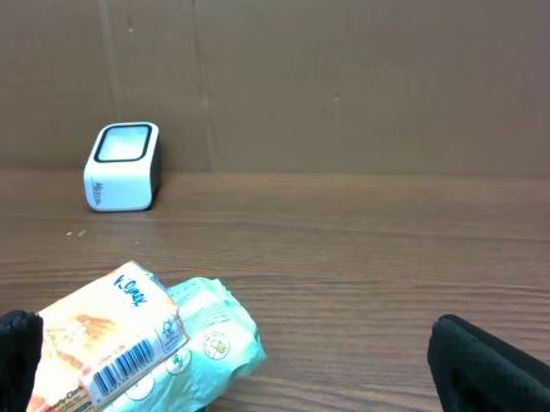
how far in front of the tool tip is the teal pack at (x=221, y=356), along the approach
0.07 m
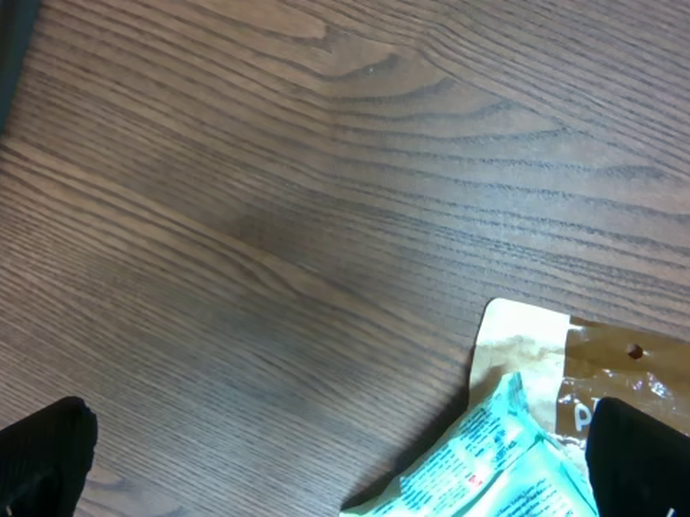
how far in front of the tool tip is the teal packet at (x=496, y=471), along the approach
0.08 m
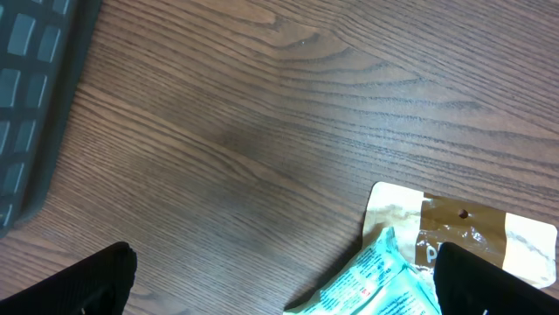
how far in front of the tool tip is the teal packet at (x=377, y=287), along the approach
0.08 m
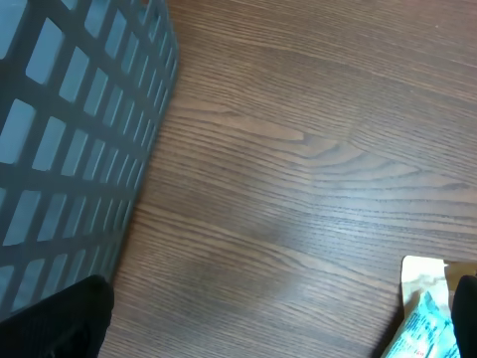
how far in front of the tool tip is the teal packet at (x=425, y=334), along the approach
0.13 m
